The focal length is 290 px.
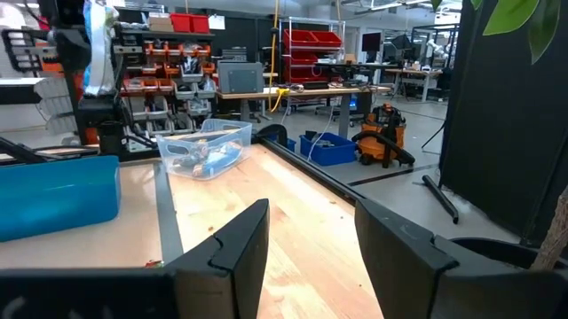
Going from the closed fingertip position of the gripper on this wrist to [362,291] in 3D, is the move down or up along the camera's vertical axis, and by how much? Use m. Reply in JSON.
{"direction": "down", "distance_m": 0.122}

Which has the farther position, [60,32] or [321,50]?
[321,50]

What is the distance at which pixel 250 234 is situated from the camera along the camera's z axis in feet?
0.24

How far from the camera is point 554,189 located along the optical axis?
1.57 metres

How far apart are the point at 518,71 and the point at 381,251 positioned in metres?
2.26

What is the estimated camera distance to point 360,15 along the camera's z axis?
4.91 meters

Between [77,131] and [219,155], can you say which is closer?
[219,155]

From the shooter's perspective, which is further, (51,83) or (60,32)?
(51,83)

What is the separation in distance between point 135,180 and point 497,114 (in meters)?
2.20

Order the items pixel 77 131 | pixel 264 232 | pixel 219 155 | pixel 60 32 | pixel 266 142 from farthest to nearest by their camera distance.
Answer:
pixel 77 131 → pixel 266 142 → pixel 219 155 → pixel 60 32 → pixel 264 232

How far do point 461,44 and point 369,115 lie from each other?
3.228 feet

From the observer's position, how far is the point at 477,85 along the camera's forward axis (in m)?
2.08

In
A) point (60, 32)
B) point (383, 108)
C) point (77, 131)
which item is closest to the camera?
point (60, 32)

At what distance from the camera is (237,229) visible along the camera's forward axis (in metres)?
0.08

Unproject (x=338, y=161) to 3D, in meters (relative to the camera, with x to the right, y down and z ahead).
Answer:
(0.540, 0.003, 2.942)

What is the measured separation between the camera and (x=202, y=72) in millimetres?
2174

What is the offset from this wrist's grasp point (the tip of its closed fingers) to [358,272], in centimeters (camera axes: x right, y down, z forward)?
(7.5, 11.3, 23.0)

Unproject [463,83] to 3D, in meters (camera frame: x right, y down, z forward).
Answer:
(1.380, -0.603, 2.216)

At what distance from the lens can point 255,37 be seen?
4.30 m

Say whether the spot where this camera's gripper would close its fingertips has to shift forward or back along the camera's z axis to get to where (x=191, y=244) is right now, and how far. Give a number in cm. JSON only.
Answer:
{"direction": "forward", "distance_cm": 27.5}

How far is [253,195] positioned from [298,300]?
246 mm

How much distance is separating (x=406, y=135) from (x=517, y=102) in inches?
77.59

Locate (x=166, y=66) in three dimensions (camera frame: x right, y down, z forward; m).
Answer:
(-0.877, -0.703, 2.112)

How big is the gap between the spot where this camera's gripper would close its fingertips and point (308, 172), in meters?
0.50

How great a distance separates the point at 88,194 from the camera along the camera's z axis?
1.331 feet

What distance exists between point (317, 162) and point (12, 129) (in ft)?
12.05

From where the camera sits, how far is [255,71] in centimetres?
236.0
